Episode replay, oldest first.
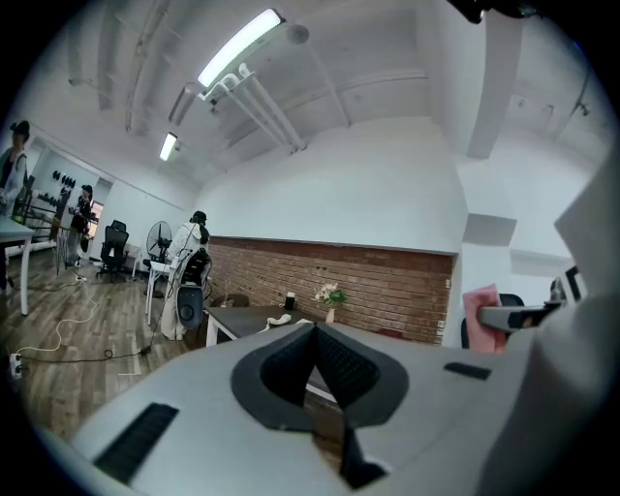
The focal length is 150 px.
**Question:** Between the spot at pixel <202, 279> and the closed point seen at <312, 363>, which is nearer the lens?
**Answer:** The closed point seen at <312, 363>.

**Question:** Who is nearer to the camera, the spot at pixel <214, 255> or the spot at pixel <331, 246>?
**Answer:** The spot at pixel <331, 246>.

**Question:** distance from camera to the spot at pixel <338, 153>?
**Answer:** About 1.47 m.

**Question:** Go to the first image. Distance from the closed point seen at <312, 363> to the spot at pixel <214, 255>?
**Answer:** About 3.02 m.

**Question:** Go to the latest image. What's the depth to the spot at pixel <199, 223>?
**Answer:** About 1.43 m.

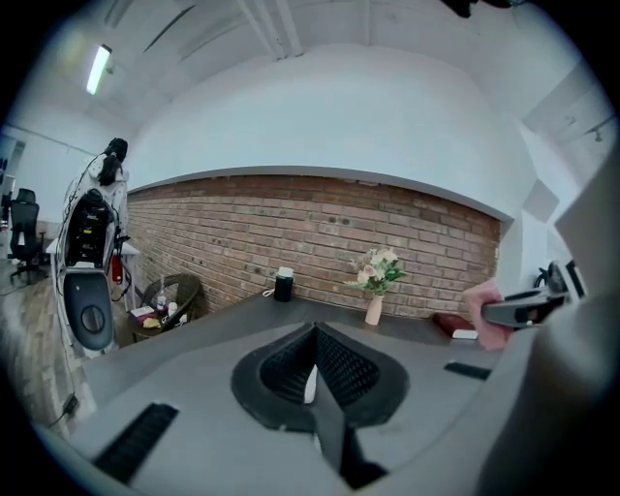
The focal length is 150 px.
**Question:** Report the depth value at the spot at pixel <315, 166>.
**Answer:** About 0.65 m.

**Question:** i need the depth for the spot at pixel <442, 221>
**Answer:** About 0.64 m.

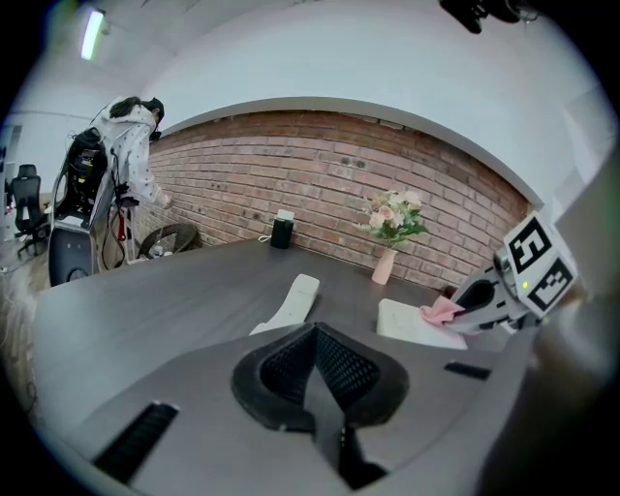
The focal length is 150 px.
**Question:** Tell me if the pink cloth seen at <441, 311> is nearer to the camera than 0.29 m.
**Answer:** Yes.

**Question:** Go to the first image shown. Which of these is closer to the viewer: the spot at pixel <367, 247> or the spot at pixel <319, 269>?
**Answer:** The spot at pixel <367, 247>.

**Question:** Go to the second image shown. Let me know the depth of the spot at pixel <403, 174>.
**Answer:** About 0.56 m.

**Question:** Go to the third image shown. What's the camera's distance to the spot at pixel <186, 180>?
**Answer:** About 0.86 m.

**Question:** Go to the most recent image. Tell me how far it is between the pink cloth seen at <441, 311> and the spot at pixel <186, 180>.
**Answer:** About 1.49 m.

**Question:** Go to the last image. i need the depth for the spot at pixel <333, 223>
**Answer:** About 0.65 m.

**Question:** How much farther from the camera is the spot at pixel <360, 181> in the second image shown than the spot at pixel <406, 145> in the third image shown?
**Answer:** 0.23 m.

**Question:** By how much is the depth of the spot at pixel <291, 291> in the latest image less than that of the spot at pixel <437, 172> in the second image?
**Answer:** 0.27 m.

